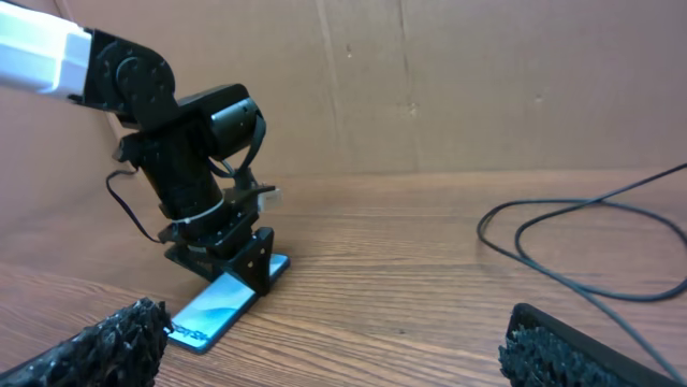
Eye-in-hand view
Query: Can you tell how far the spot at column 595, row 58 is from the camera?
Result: 18.7in
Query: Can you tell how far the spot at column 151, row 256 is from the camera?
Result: 21.7in
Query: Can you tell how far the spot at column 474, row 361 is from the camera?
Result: 11.1in
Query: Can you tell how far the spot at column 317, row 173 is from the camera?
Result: 29.1in
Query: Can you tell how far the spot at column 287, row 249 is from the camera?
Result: 19.4in
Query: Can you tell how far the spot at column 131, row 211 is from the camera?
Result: 29.8in
